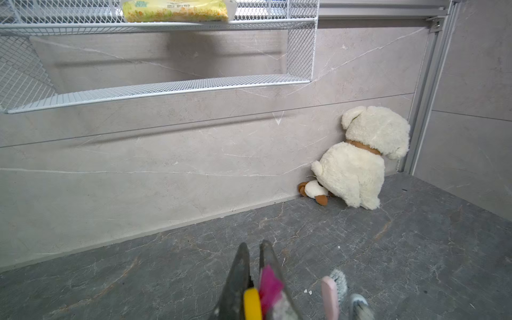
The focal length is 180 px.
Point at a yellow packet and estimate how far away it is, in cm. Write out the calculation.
Location: (177, 11)
Edges: (122, 11), (227, 11)
Size in pixels = 227 − 122 = 105 px
Actual size ≈ 12.0 cm
Depth = focal length × actual size ÷ size in pixels = 180 × 12.0 ÷ 105 = 20.6 cm
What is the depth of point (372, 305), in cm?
26.0
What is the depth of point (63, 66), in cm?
30.7
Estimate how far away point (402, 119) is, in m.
0.411
